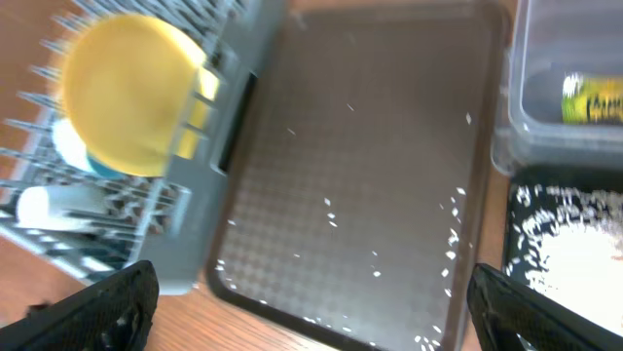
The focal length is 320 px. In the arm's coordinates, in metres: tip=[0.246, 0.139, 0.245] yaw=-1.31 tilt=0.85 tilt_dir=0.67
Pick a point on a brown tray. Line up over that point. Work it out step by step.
Brown tray: at (362, 139)
Spot straight below the gripper: (414, 286)
Offset right in the picture ~ -0.044 m
Offset up in the picture ~ 0.163 m
Picture right, in the arm's axes = (cos(yaw), sin(yaw)) = (cos(-1.31), sin(-1.31)) = (0.258, -0.966)
Picture up, in the arm's axes = (-sin(yaw), cos(yaw)) = (0.966, 0.258)
Move = offset right * picture right + offset up * picture up = -0.044 * (0.258, -0.966) + 0.163 * (0.966, 0.258) = (0.146, 0.085) m
Goal = tip + move = (0.246, 0.139) + (0.146, 0.085) = (0.392, 0.224) m
Length of the move = sqrt(0.146**2 + 0.085**2) = 0.169 m
Lined up to begin with (within 0.02 m)? 0.169 >= 0.02, so no
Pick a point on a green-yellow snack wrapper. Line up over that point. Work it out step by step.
Green-yellow snack wrapper: at (591, 92)
Spot straight below the gripper: (414, 286)
Offset right in the picture ~ 0.169 m
Offset up in the picture ~ 0.165 m
Picture right, in the arm's axes = (cos(yaw), sin(yaw)) = (cos(-1.31), sin(-1.31)) = (0.258, -0.966)
Picture up, in the arm's axes = (-sin(yaw), cos(yaw)) = (0.966, 0.258)
Move = offset right * picture right + offset up * picture up = 0.169 * (0.258, -0.966) + 0.165 * (0.966, 0.258) = (0.203, -0.121) m
Goal = tip + move = (0.246, 0.139) + (0.203, -0.121) = (0.449, 0.018) m
Length of the move = sqrt(0.203**2 + (-0.121)**2) = 0.236 m
Lined up to begin with (within 0.02 m)? 0.236 >= 0.02, so no
